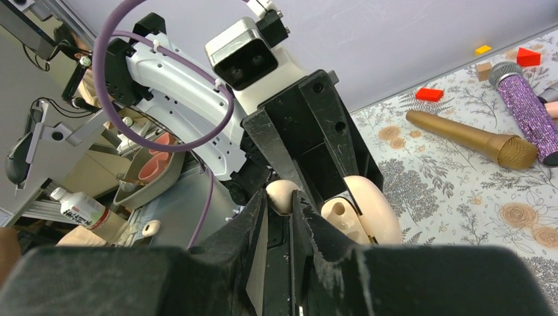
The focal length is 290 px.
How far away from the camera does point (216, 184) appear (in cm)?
81.2

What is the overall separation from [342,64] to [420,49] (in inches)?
7.60

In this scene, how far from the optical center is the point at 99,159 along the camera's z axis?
8.922ft

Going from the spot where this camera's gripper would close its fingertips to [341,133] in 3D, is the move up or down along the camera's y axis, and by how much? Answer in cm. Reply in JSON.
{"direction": "up", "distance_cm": 3.8}

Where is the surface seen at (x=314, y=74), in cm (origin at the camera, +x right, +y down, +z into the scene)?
(2.3, -6.3, 20.5)

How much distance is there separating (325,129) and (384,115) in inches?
20.15

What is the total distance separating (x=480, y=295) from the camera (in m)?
0.03

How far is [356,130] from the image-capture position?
21.8 cm

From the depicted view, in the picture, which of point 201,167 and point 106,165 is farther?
point 106,165

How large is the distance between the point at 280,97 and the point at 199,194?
667mm

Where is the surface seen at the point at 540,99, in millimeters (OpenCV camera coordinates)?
(429, -103, 466)

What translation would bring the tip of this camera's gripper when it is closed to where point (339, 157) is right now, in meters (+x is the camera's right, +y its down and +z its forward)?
(0.040, -0.021, 0.044)

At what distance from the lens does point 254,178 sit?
532 mm

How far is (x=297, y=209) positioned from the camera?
0.371ft

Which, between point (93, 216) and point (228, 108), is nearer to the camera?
point (228, 108)

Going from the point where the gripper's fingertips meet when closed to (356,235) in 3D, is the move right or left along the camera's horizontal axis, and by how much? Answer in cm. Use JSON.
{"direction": "right", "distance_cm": 4.2}

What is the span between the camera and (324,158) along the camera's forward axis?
23.4 centimetres

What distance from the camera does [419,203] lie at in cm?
46.7

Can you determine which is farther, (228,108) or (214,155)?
(214,155)

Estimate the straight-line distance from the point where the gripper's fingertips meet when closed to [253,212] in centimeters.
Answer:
4.3

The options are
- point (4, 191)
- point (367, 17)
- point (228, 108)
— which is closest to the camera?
point (228, 108)

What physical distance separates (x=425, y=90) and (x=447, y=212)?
31.5 centimetres

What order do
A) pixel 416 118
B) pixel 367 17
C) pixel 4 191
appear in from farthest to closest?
pixel 4 191, pixel 367 17, pixel 416 118

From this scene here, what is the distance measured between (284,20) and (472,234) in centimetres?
57.0

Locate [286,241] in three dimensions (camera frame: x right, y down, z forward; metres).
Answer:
(0.009, 0.155, 0.546)

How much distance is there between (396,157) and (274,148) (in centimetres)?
41.7

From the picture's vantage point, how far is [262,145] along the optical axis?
213 millimetres
